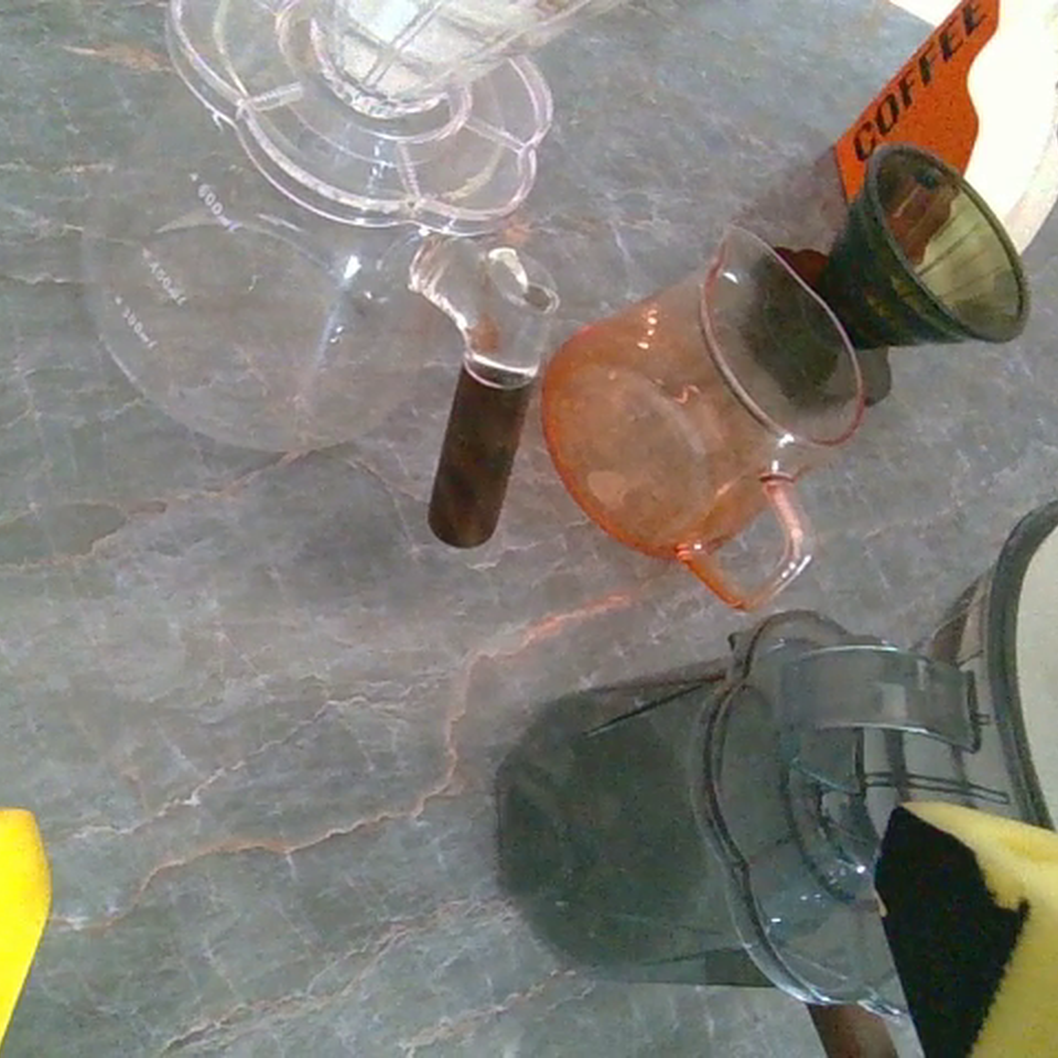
Suppose the picture is spun 180°: on which side of the brown handle does the dark green funnel land, left or right? left
In pixel coordinates where y counts downward from the top row, which of the dark green funnel or the brown handle has the larger y value? the brown handle
Along the camera's left-right direction, which way would the dark green funnel have to move to get closer to the brown handle: right or left? left
If a banner gradually covered the image from the top down, which of the dark green funnel or the brown handle would be hidden first? the dark green funnel
With +z pointing forward from the camera, does the brown handle have the greater z coordinate compared with the dark green funnel? no
